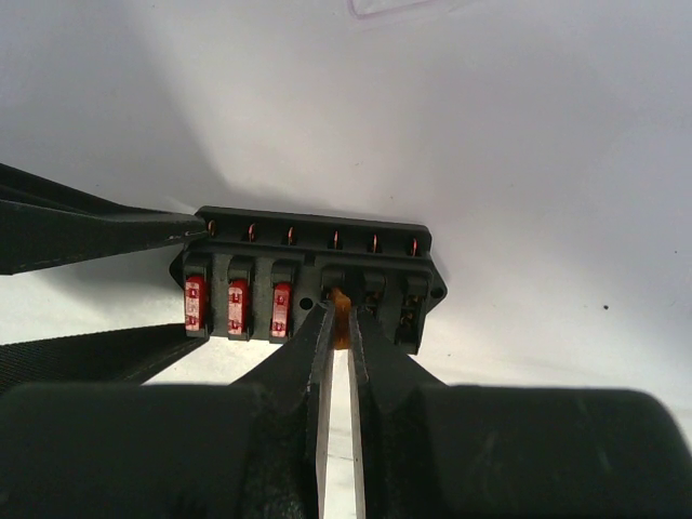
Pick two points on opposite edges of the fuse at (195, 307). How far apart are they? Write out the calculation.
Physical size ≈ 2.0 cm
Endpoints: (195, 276), (195, 330)
Size in the image = 330 - 276 = 54 px
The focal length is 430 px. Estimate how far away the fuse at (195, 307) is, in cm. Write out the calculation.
Distance from the camera = focal length · physical size / size in the image = 430 · 2.0 / 54 = 15.9 cm
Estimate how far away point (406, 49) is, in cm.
14.9
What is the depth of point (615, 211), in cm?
17.2
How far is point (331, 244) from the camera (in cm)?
16.5
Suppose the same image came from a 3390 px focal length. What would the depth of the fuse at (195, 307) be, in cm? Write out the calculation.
Distance from the camera = focal length · physical size / size in the image = 3390 · 2.0 / 54 = 125.6 cm
